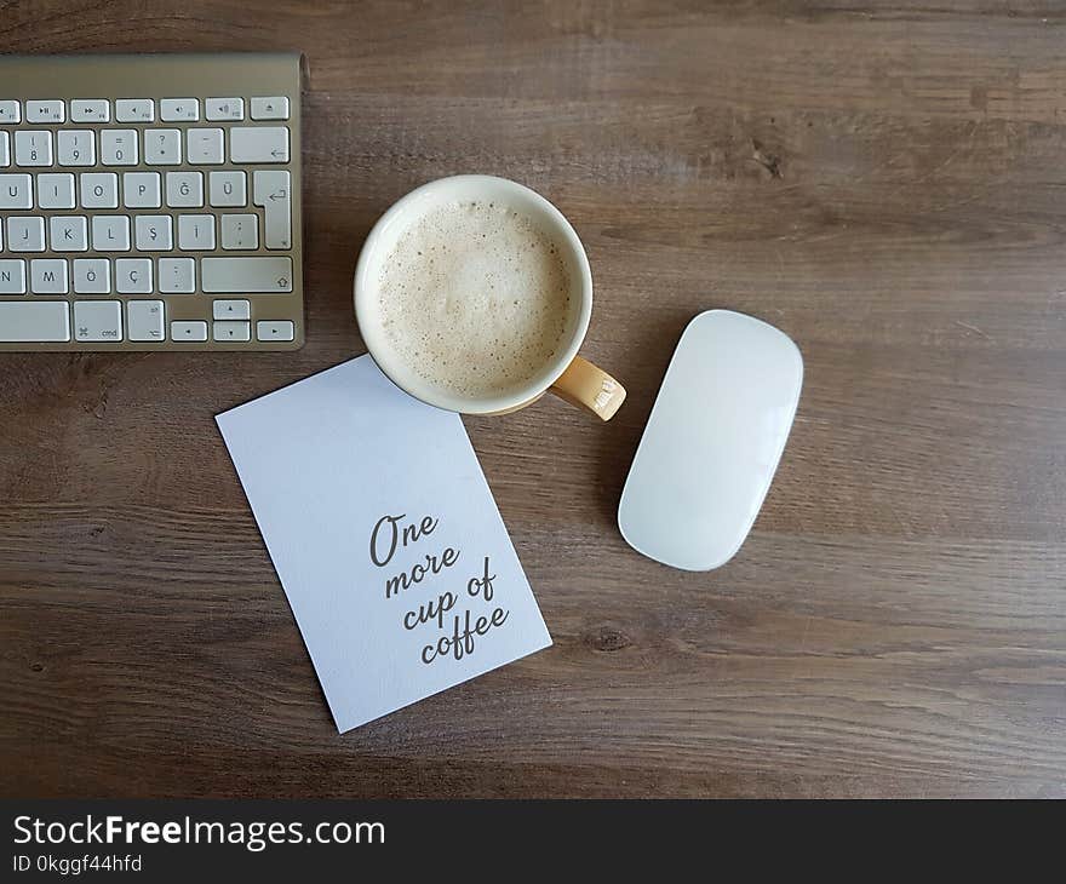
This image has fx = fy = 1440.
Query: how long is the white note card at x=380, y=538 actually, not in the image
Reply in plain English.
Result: Physically, the white note card at x=380, y=538 is about 6.0 inches in length.
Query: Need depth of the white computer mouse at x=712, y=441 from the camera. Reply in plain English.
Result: Along the camera's viewing axis, the white computer mouse at x=712, y=441 is 24.5 inches out.
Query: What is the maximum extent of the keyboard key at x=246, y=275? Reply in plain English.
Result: The estimate for the length of the keyboard key at x=246, y=275 is 1.6 inches.
